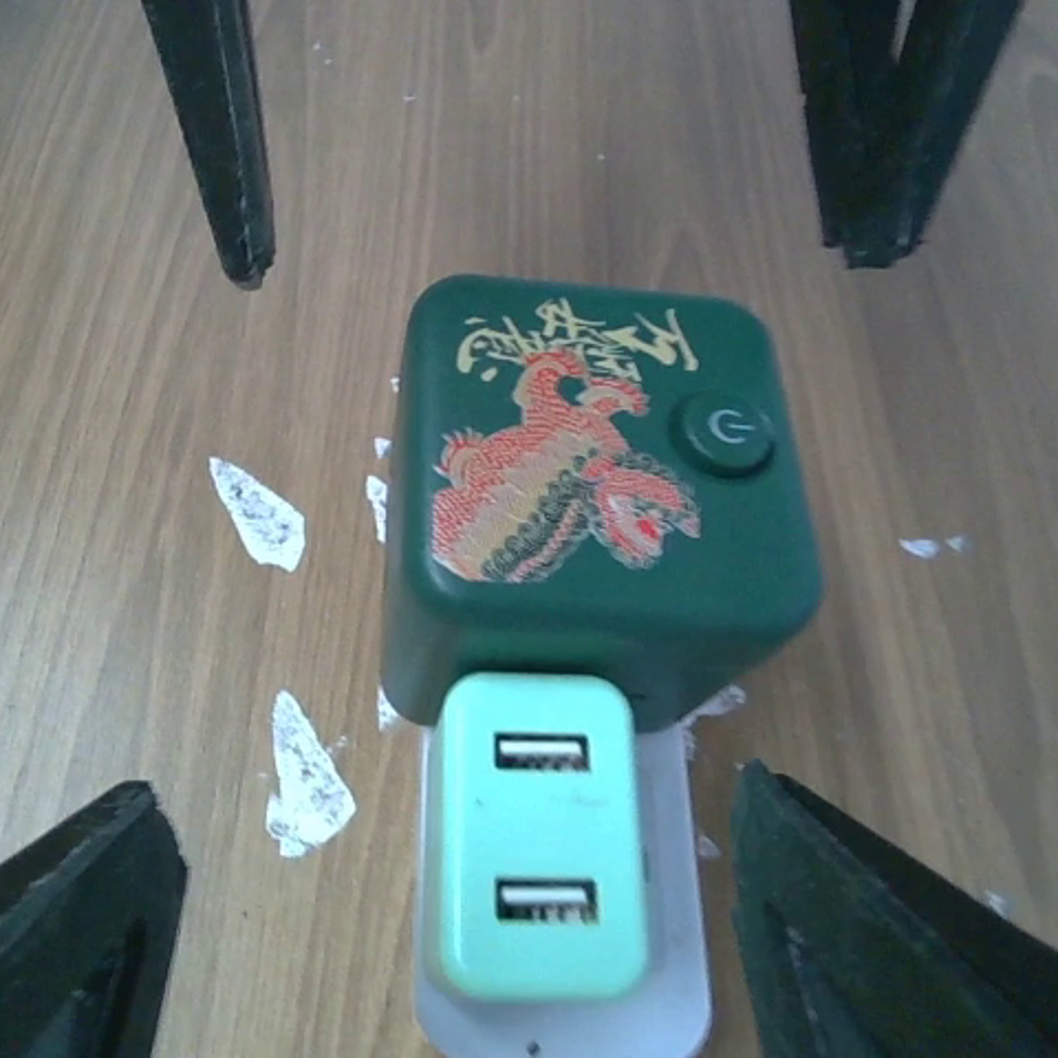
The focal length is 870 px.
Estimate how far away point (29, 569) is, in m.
0.200
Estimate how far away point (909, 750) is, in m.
0.193
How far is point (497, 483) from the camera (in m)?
0.112
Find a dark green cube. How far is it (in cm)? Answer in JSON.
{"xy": [602, 516], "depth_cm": 11.1}
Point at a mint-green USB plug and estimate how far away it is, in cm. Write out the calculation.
Position in the image: (532, 880)
Opposite edges: (535, 675), (535, 1001)
Span in the image = 1001 − 675 = 326 px
True span ≈ 3.9 cm
Distance from the camera = focal length × true span / span in the image = 870 × 3.9 / 326 = 10.4 cm
